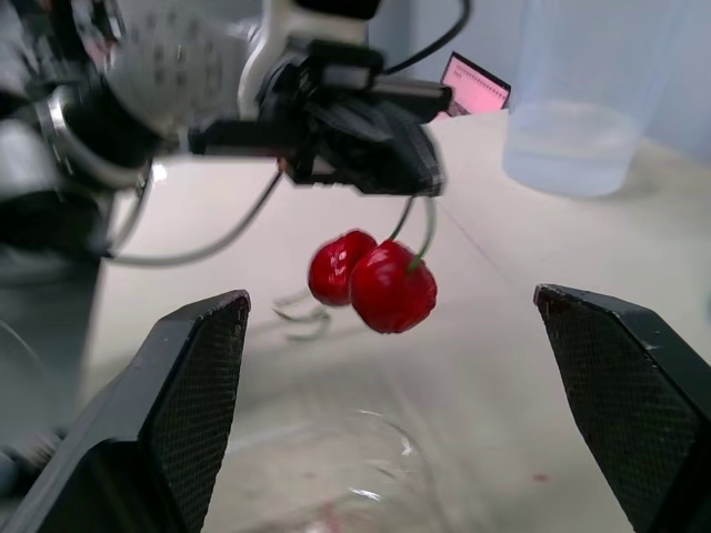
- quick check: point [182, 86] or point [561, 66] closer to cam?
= point [182, 86]
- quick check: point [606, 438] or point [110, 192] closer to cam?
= point [606, 438]
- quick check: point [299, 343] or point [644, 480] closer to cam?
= point [644, 480]
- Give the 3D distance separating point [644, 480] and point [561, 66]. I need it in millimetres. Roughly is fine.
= 532
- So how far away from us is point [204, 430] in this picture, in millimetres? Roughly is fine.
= 72
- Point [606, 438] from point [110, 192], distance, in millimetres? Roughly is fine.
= 302
